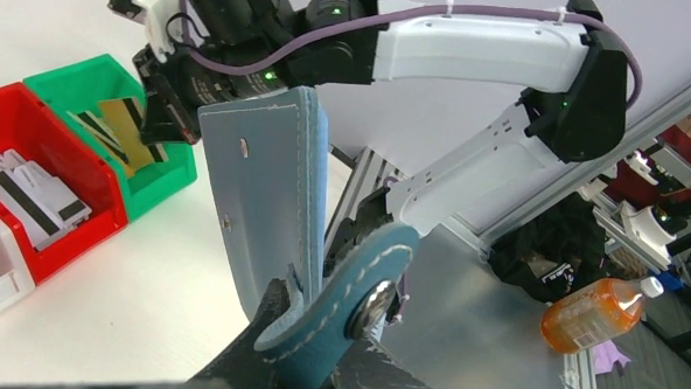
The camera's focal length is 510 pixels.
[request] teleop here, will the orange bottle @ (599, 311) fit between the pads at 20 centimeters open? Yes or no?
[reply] Yes
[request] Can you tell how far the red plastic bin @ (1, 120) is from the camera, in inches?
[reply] Estimated at 20.8 inches.
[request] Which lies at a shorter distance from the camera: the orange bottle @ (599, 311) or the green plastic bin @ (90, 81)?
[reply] The green plastic bin is nearer.
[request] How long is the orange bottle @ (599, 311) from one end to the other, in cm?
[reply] 20.3 centimeters.
